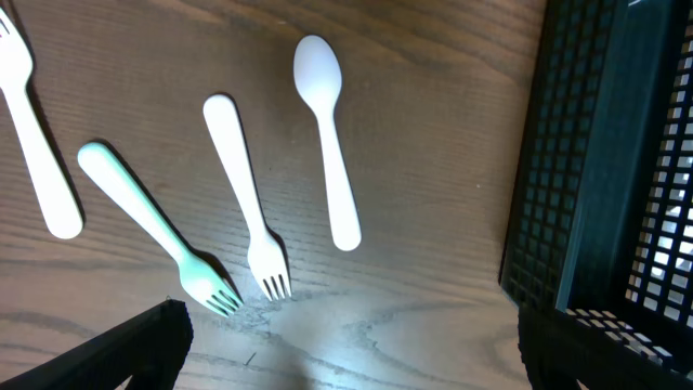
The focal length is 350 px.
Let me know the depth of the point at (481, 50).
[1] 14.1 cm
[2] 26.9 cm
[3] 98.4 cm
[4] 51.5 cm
[2] 26.9 cm
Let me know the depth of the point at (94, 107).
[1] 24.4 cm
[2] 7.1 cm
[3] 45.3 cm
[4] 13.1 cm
[1] 24.4 cm
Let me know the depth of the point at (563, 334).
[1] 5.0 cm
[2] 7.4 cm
[2] 7.4 cm
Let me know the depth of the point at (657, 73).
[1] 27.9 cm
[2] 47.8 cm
[1] 27.9 cm
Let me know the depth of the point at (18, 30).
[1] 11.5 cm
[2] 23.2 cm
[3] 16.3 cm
[2] 23.2 cm
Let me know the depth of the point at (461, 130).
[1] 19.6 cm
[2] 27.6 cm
[2] 27.6 cm
